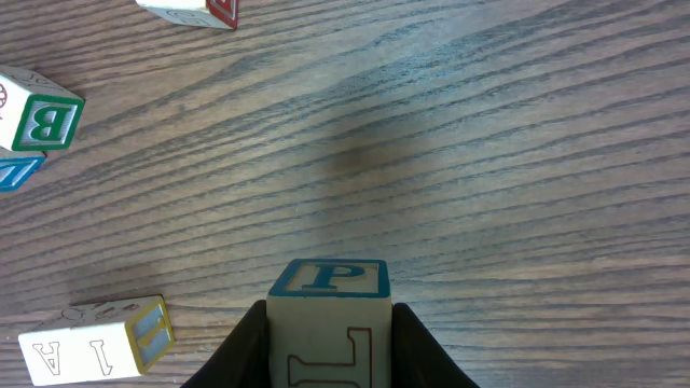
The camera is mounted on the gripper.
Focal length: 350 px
- Which one's nearer, point 582,101 or point 425,305? Reply in plain English.
- Point 582,101 is the nearer one.
